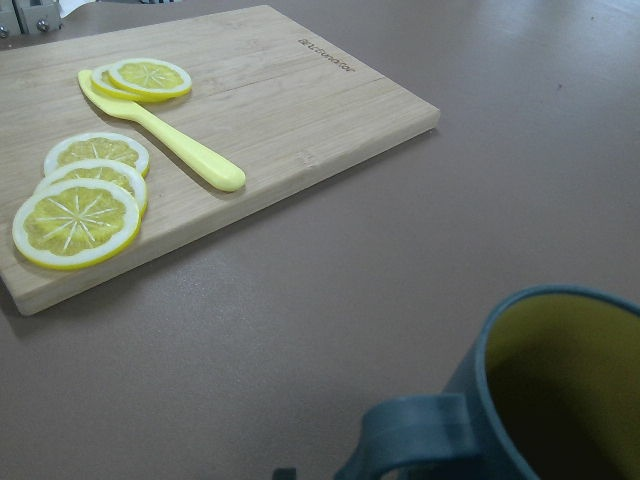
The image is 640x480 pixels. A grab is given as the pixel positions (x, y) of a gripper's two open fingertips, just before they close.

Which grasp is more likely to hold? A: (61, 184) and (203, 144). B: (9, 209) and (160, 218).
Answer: B

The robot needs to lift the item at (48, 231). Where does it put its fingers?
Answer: [[5, 208], [165, 219]]

